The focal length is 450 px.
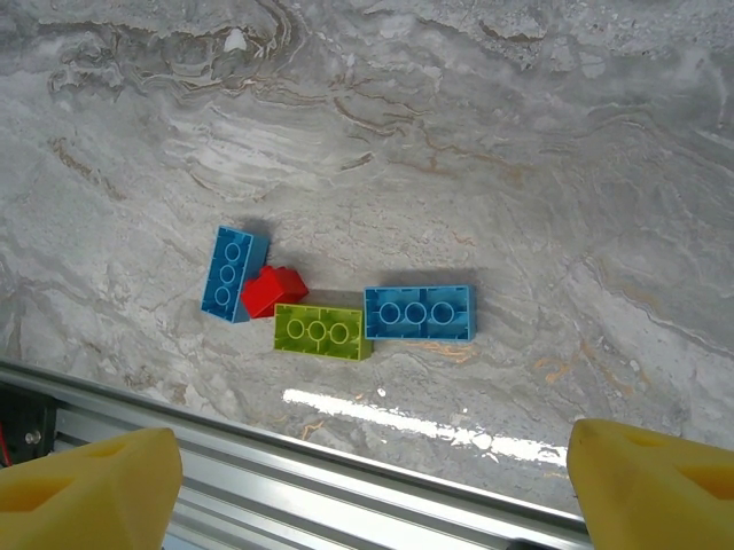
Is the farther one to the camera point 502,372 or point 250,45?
point 250,45

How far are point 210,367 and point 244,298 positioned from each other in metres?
0.085

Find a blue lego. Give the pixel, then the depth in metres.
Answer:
(234,273), 0.312 metres

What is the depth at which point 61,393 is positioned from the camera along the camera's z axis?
41.7cm

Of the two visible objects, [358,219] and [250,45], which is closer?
[358,219]

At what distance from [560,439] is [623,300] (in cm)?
8.5

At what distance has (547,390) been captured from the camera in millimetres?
253

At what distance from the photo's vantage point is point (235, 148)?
34.2 cm

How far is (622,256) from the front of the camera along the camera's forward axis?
0.787 ft

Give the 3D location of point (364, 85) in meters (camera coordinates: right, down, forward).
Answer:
(-0.003, -0.129, 0.301)

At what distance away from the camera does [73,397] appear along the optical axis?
412 millimetres

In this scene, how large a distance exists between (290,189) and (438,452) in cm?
20.3

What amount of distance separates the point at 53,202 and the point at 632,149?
481 mm

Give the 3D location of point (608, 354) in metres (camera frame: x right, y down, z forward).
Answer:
(0.130, 0.043, 0.242)

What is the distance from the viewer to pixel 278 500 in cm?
32.3

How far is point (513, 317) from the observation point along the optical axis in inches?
10.30

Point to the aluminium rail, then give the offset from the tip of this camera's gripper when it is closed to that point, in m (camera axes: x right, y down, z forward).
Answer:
(344, 470), offset (-0.017, 0.098, 0.211)

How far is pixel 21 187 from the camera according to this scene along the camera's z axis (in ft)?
1.459

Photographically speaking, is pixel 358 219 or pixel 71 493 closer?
pixel 71 493
